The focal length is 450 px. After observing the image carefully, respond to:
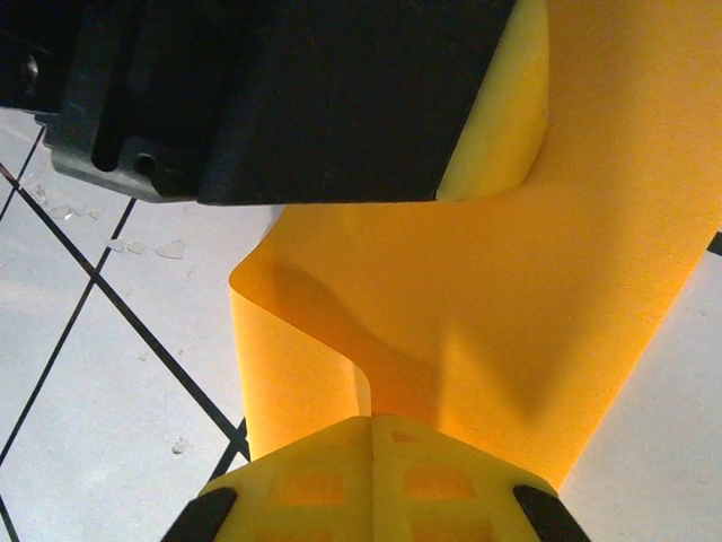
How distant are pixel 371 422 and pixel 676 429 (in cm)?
5.5

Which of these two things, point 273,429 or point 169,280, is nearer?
point 273,429

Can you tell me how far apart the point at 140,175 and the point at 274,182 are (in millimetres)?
20

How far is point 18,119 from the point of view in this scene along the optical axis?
24.4 centimetres

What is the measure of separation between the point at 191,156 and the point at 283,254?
0.217 ft

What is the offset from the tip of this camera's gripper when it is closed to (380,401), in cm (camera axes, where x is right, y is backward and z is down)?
(0.3, -1.5, -0.4)

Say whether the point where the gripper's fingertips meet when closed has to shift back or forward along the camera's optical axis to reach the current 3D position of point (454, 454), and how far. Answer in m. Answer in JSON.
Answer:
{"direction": "back", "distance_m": 0.021}

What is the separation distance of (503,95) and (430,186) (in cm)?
1.8

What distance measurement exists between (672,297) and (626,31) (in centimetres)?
5.8

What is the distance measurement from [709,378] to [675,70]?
0.061 metres

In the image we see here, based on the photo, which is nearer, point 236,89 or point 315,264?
point 236,89

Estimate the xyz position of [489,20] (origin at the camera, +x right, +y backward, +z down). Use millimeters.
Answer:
(19, -64, -37)

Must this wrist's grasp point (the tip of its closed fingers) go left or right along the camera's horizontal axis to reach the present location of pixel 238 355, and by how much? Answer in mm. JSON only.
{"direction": "left", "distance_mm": 38}

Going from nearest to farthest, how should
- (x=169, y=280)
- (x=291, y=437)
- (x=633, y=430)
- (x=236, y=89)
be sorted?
1. (x=236, y=89)
2. (x=633, y=430)
3. (x=291, y=437)
4. (x=169, y=280)

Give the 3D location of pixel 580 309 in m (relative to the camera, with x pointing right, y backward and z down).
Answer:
(0.045, -0.090, 0.007)

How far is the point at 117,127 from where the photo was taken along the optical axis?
0.199ft

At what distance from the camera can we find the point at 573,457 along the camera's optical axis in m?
0.086

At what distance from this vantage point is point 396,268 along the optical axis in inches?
4.38

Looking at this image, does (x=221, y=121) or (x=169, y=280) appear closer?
(x=221, y=121)

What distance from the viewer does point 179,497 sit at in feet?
0.438

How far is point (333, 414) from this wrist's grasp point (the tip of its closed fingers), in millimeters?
19

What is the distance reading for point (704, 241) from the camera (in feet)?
0.269

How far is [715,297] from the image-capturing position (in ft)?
0.261

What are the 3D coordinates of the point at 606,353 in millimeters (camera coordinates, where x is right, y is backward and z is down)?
(48, -86, 15)

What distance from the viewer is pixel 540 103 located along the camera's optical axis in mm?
83

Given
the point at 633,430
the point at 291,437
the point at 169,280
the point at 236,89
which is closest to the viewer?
the point at 236,89

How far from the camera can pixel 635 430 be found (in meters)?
0.082
